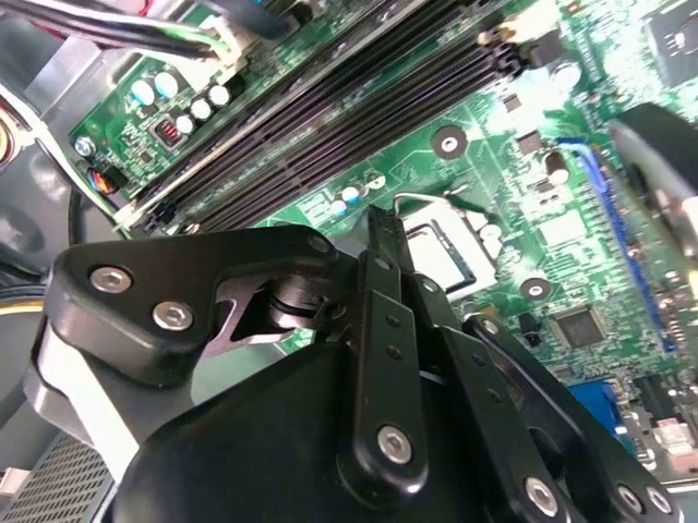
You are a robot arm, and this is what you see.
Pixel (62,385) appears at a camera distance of 7.6 cm.
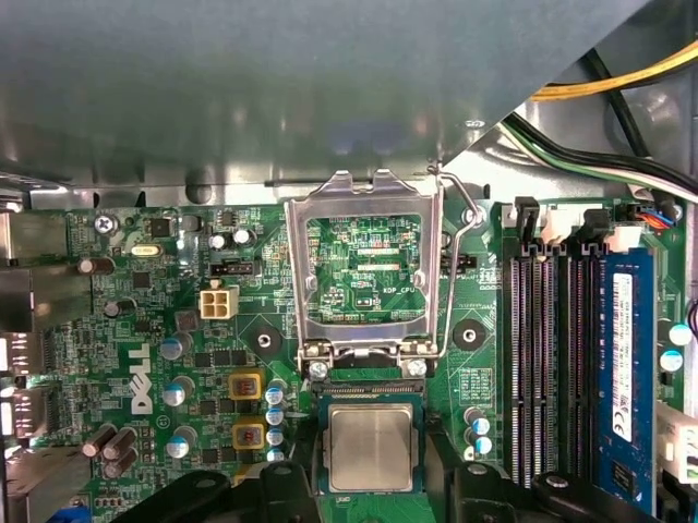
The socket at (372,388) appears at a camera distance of 15.6 cm.
